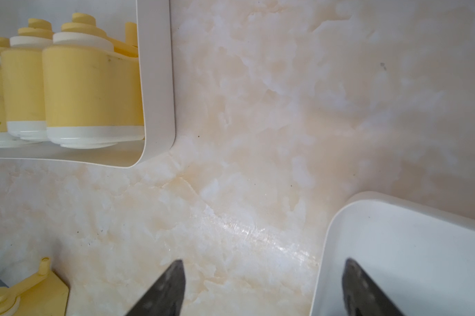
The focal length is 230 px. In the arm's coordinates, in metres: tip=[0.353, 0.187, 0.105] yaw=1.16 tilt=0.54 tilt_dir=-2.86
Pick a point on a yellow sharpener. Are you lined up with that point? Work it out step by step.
Yellow sharpener: pixel (18, 312)
Where the gripper would land: (308, 208)
Error right in the image ≈ -0.316 m
Error up in the image ≈ -0.136 m
Image right, in the arm's axes = (cos(yaw), sin(yaw)) = (cos(1.16), sin(1.16)) = (0.399, 0.917)
Image up, in the arm's axes = (-sin(yaw), cos(yaw)) = (-0.917, 0.399)
Move = error right · image right + error up · image up = -0.316 · (0.399, 0.917) + (-0.136) · (-0.917, 0.399) = (-0.001, -0.344) m
New position = tip + move = (0.353, 0.187) + (-0.001, -0.344) = (0.352, -0.157) m
Length of the move = √((-0.001)² + (-0.344)²) = 0.344 m
Lined up (within 0.02 m)? 0.344 ≥ 0.02, so no
